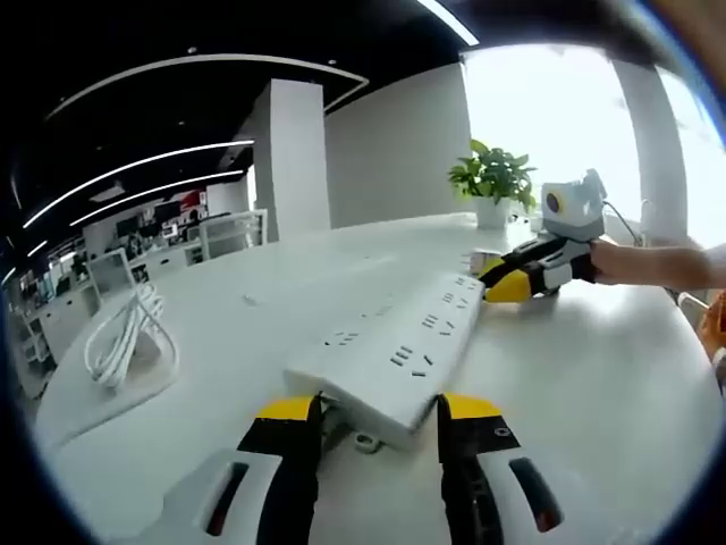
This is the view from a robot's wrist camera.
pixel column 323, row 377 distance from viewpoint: 10.5 centimetres
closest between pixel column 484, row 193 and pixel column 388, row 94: pixel column 484, row 193
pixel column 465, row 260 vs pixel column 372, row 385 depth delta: 29.1 centimetres
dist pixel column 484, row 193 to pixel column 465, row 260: 50.8 centimetres
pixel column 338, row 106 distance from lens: 286.9 centimetres
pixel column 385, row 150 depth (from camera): 259.5 centimetres
